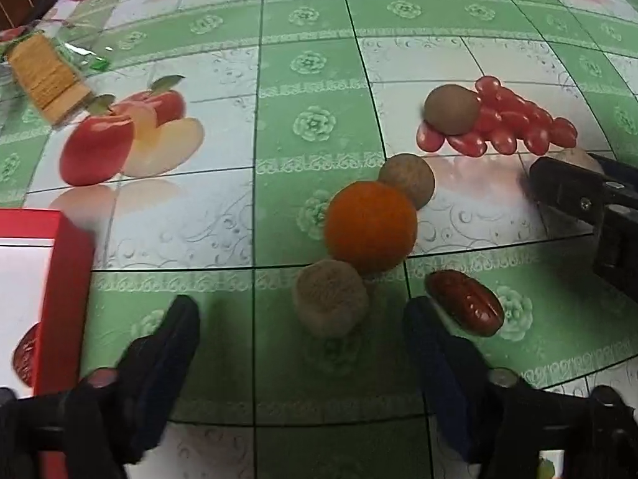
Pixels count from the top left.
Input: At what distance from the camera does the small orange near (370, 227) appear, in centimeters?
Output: 12.1 centimeters
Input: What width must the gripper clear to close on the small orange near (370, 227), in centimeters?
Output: 3.1 centimeters
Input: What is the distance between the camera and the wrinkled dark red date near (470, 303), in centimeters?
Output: 11.8 centimeters
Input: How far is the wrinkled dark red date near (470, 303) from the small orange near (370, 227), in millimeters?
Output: 44 millimeters
